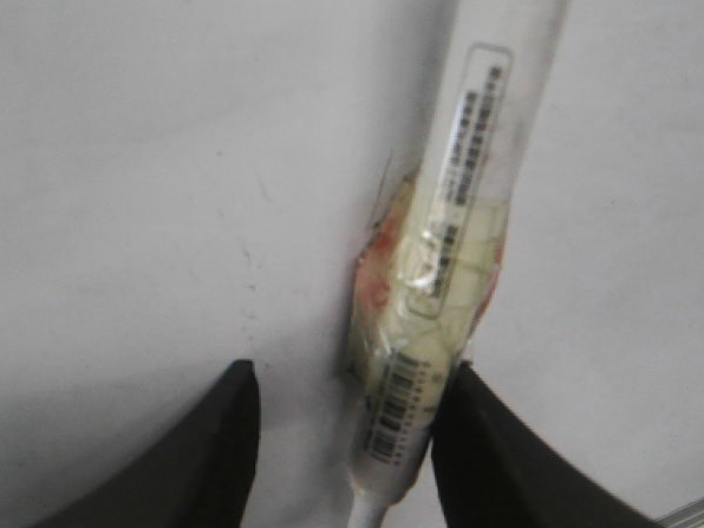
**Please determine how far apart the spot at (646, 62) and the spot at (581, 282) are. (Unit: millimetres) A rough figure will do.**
50 millimetres

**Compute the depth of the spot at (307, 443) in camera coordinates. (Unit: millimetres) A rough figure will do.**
133 millimetres

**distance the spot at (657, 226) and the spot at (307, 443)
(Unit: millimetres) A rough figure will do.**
95 millimetres

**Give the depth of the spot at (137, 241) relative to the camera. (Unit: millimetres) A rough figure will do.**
105 millimetres

